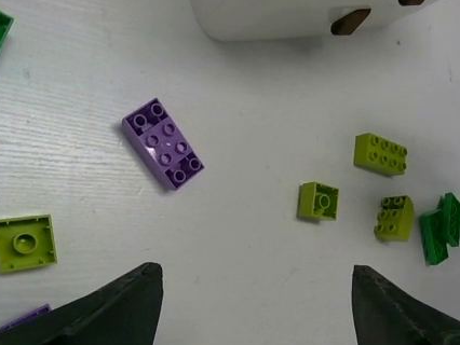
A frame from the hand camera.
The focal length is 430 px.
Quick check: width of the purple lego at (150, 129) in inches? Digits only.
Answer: 1.4
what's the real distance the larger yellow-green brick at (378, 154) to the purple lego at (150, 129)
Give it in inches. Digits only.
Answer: 9.7
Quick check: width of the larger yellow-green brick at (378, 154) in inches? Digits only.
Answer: 1.5
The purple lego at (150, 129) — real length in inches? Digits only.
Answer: 2.5
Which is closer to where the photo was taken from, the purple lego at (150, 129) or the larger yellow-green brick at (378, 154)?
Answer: purple lego
